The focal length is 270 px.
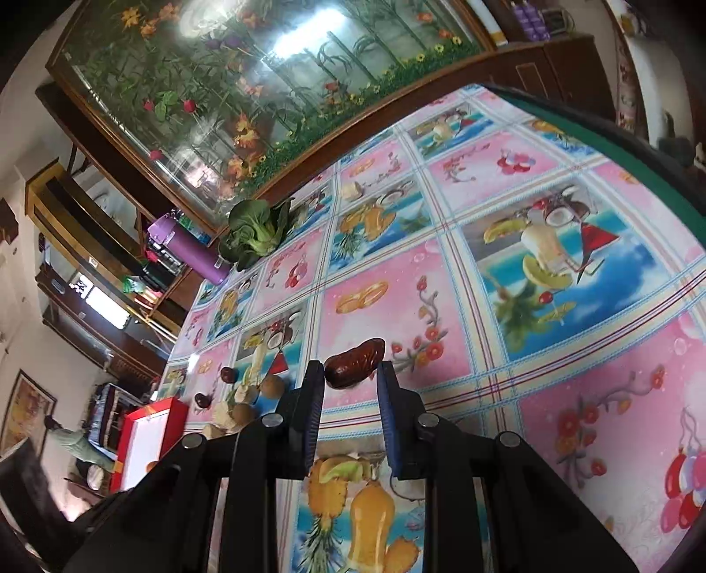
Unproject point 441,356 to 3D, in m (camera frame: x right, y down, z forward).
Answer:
(0.056, 0.036, 0.157)

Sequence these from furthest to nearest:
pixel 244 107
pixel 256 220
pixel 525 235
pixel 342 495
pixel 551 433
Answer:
1. pixel 244 107
2. pixel 256 220
3. pixel 525 235
4. pixel 342 495
5. pixel 551 433

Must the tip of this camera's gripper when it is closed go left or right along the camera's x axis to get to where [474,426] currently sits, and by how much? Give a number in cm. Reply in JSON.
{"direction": "right", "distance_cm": 6.3}

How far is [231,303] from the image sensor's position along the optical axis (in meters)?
0.454

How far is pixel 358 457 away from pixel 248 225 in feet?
1.322

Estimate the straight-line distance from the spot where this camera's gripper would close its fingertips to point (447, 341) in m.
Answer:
0.068

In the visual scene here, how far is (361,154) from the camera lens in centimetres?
46.1

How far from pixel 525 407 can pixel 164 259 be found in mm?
2091

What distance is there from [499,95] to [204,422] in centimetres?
65.0

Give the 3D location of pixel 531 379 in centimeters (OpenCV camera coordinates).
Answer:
(9.3, 4.2, 11.3)

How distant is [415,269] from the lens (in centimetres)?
21.6

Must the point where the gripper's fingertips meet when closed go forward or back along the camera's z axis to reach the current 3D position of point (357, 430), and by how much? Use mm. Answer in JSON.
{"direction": "forward", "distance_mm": 32}

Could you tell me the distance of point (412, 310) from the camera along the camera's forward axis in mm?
194

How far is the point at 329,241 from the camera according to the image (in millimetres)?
345

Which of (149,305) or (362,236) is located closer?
(362,236)

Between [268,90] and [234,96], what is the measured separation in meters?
0.173

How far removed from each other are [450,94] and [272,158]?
1072 mm

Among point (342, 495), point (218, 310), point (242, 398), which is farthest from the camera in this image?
point (218, 310)

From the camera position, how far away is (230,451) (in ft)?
0.216

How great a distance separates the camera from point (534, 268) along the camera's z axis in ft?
0.480

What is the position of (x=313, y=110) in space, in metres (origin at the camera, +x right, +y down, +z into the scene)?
(-0.175, -0.894, 1.062)

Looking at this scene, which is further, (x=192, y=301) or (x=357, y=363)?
(x=192, y=301)

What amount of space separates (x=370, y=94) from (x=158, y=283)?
1722 millimetres

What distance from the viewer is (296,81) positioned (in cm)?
94.8

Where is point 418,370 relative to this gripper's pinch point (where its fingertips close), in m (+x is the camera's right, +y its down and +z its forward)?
(0.042, 0.008, 0.033)

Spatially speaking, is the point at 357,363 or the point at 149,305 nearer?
the point at 357,363

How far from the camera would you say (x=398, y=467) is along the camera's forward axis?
0.064m
